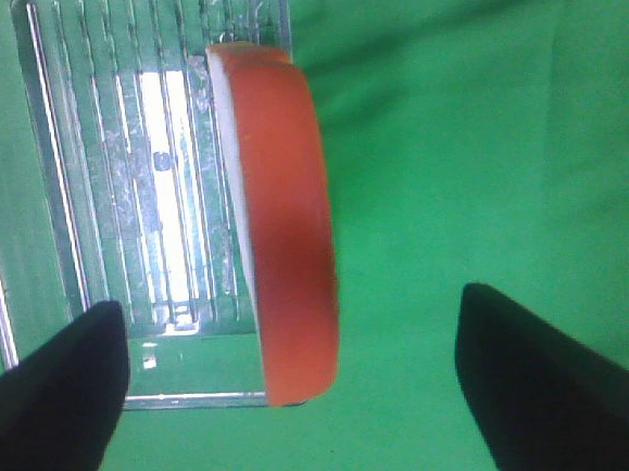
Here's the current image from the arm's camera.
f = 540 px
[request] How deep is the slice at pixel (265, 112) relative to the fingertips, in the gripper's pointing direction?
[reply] 2.4 centimeters
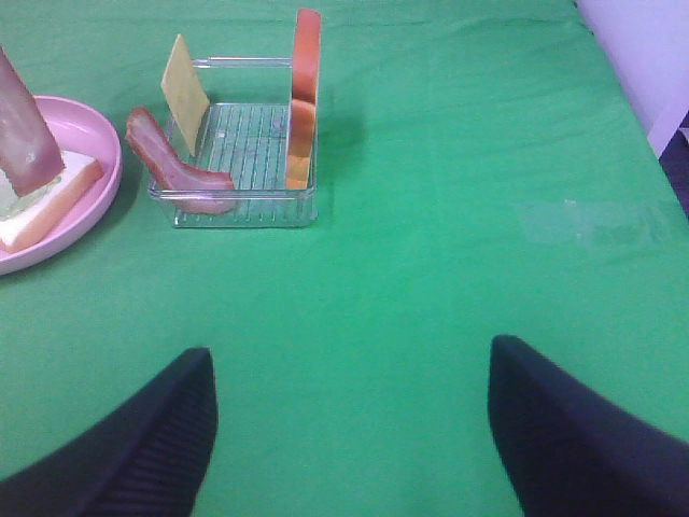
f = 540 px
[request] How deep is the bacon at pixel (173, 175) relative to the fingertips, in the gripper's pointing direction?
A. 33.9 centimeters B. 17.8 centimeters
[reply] A. 33.9 centimeters
